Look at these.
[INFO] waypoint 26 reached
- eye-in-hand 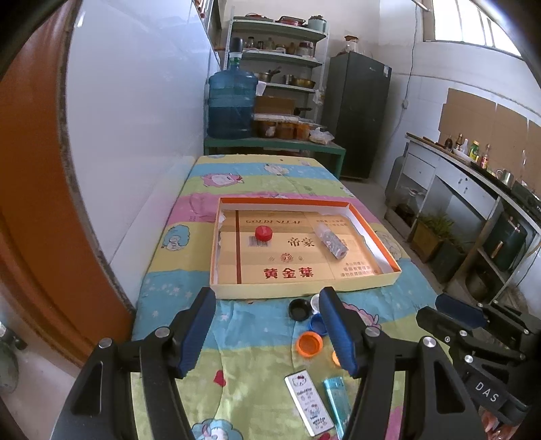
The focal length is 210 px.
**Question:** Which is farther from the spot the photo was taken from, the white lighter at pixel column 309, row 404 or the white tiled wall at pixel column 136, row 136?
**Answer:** the white tiled wall

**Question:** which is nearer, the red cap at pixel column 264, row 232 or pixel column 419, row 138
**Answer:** the red cap at pixel column 264, row 232

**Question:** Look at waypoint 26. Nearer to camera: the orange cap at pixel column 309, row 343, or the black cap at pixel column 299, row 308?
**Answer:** the orange cap

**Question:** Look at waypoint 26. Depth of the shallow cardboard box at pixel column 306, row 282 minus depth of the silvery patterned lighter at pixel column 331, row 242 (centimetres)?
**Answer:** about -9.4 cm

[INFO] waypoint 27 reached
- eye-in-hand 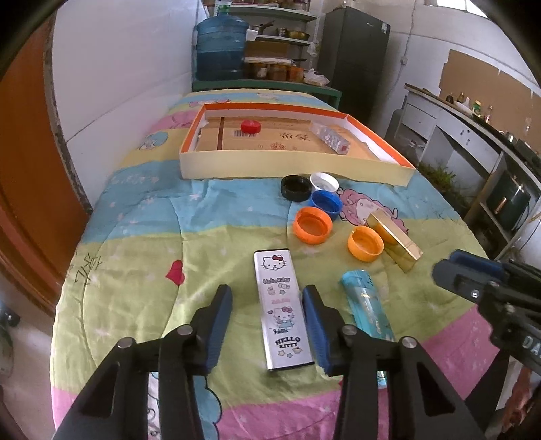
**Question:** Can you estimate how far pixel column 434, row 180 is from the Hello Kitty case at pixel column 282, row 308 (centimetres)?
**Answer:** about 143.8 cm

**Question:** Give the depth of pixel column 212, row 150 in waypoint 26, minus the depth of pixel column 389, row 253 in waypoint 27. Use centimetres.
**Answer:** 88.5 cm

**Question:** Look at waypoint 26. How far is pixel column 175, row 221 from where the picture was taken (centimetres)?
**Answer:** about 39.3 cm

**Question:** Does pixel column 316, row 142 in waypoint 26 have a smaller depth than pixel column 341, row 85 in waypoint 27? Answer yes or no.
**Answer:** yes

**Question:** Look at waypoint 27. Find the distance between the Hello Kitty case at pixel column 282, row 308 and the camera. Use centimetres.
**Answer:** about 11.8 cm

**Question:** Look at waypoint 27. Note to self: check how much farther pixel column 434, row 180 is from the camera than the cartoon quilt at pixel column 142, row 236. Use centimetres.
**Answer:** about 84.2 cm

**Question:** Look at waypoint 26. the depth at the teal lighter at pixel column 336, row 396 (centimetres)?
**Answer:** about 16.2 cm

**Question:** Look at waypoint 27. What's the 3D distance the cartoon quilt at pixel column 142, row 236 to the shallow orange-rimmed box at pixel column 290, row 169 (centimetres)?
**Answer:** about 15.6 cm

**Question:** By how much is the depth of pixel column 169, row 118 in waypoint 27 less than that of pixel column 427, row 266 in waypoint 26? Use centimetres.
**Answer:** 76.3 cm

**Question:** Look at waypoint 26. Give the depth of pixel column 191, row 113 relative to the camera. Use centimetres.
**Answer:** about 59.7 cm

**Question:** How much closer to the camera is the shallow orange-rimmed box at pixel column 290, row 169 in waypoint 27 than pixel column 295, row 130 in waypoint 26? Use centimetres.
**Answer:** 88.5 cm

